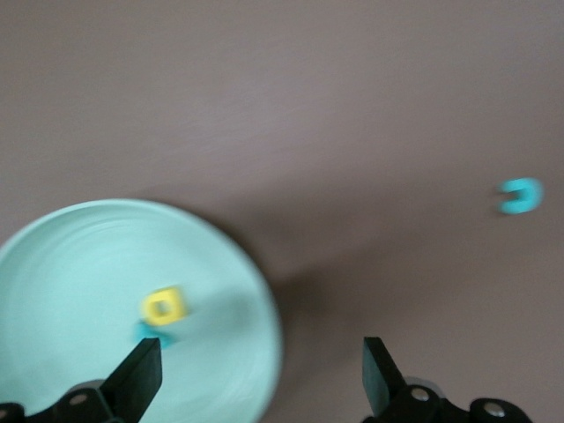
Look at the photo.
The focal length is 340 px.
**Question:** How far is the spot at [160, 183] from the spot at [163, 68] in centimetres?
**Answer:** 8 centimetres

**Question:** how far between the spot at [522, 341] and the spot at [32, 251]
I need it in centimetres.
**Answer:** 35 centimetres

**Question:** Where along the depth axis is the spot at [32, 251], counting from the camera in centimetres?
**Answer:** 22 centimetres

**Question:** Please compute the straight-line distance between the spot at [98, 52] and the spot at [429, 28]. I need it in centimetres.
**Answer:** 22 centimetres

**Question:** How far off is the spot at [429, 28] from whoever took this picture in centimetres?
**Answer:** 23 centimetres

